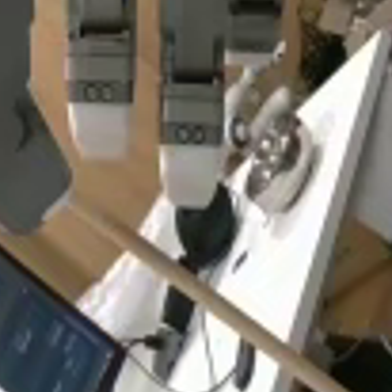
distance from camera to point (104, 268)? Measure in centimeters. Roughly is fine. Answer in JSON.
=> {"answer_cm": 240}
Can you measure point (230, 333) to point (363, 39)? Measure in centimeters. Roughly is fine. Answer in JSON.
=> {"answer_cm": 187}
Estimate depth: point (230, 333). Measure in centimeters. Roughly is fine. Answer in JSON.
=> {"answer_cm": 71}
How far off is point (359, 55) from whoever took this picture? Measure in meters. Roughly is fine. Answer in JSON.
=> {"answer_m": 0.72}
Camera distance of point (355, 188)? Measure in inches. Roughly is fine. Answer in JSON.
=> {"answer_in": 26}
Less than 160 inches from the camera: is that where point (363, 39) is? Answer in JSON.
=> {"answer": true}
